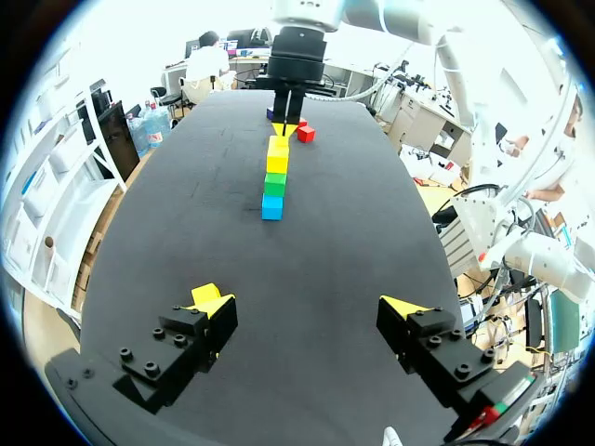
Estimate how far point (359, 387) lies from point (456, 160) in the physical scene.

roughly 268.4 cm

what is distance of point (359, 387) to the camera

roughly 18.4 cm

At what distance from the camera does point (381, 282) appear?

roughly 27.8 cm

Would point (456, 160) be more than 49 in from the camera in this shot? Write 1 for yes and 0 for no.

1

